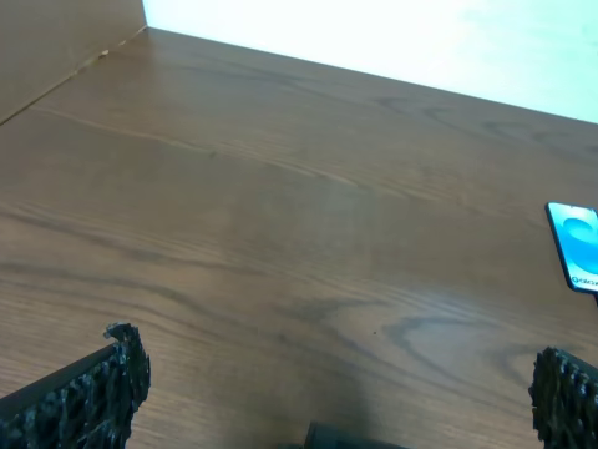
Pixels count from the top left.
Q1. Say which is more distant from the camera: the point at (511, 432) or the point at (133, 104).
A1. point at (133, 104)

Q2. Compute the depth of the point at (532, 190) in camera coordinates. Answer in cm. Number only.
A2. 58.9

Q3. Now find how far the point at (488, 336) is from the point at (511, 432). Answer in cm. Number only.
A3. 9.8

